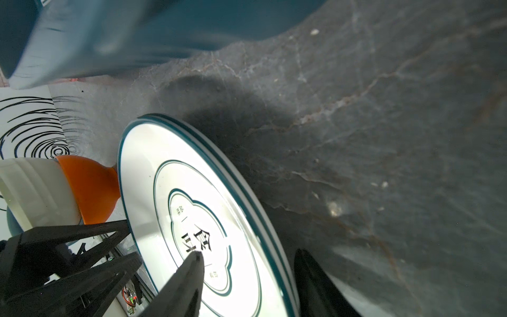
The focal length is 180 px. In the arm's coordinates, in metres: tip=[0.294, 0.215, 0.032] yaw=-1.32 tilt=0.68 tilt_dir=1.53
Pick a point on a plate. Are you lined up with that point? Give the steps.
Plate: pixel (192, 206)
Going straight down, the gripper lands at: (256, 247)
Gap right in the image: about -0.060 m
Gap up in the image: about 0.002 m
Image right, in the arm's axes = (cos(yaw), sin(yaw)) = (cos(-1.32), sin(-1.32)) = (0.248, -0.969)
Image up, in the arm's axes = (-sin(yaw), cos(yaw)) = (0.969, 0.248)
Move = gap right * image right + gap up * image up = -0.060 * (0.248, -0.969) + 0.002 * (0.969, 0.248) = (-0.013, 0.059) m
Target = tip + move = (0.294, 0.215) + (-0.013, 0.059) = (0.281, 0.274) m
Length of the move = sqrt((-0.013)^2 + 0.059^2) = 0.060 m
Lined up (within 0.02 m)? 0.060 >= 0.02, so no
